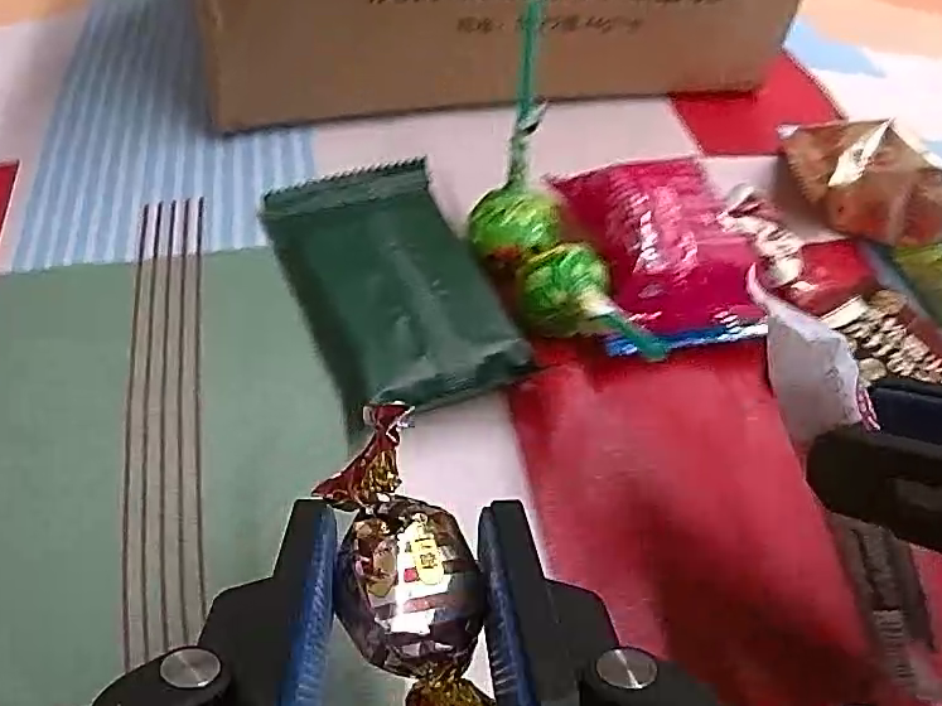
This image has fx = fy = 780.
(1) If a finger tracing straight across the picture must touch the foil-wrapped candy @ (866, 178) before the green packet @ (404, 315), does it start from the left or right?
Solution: right
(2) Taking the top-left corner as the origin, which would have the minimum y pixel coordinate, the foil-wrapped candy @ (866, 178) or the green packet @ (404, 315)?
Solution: the foil-wrapped candy
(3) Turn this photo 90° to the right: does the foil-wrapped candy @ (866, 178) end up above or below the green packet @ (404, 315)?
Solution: below
